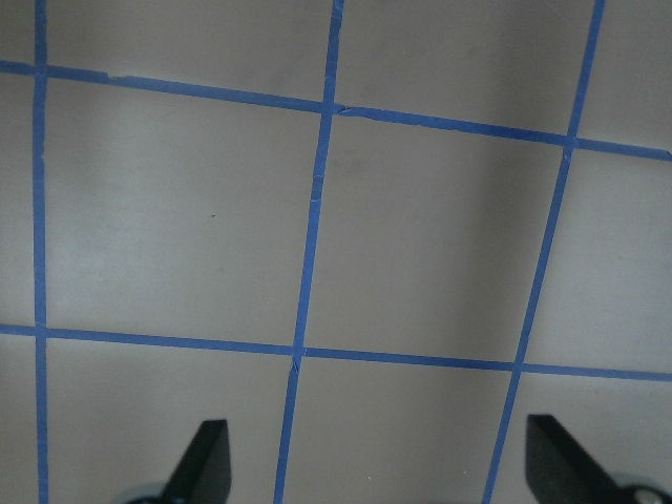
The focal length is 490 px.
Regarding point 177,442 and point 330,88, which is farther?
point 177,442

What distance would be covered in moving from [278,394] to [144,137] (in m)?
0.281

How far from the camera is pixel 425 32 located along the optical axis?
435 mm

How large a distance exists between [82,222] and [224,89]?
0.577ft

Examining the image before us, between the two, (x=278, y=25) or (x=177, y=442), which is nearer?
(x=278, y=25)

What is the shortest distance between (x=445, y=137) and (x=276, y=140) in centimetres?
15.8

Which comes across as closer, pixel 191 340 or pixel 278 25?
pixel 278 25

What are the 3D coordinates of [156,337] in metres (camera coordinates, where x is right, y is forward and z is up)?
(-0.177, 0.476, -0.083)

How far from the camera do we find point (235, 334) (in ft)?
1.586

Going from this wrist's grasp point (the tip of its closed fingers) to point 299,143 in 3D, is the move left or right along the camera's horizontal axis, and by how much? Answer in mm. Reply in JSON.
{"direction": "left", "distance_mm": 47}

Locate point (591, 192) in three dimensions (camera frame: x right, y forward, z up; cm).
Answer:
(25.3, 48.6, 5.9)

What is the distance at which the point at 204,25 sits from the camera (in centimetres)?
41.5

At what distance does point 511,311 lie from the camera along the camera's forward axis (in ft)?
1.667

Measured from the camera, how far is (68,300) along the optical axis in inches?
18.05

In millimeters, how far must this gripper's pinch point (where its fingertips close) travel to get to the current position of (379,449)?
405

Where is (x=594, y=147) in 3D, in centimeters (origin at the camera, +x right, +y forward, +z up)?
(25.0, 47.6, 10.2)

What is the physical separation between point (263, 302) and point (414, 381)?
0.181 meters

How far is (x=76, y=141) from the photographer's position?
1.399ft

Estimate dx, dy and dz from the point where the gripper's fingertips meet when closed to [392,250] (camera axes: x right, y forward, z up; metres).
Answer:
(0.041, 0.319, 0.059)

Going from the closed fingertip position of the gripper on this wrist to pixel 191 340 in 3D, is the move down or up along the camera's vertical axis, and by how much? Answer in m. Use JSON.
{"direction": "down", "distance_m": 0.030}

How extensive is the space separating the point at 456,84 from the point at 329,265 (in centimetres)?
20.6

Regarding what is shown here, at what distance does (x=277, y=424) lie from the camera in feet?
1.679

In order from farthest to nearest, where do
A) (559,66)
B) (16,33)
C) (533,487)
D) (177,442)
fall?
1. (177,442)
2. (559,66)
3. (16,33)
4. (533,487)

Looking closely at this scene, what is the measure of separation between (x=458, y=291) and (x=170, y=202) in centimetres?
29.3

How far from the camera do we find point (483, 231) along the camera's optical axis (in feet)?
1.590

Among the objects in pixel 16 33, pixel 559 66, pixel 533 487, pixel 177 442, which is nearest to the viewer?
pixel 533 487

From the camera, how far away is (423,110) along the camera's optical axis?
451 mm
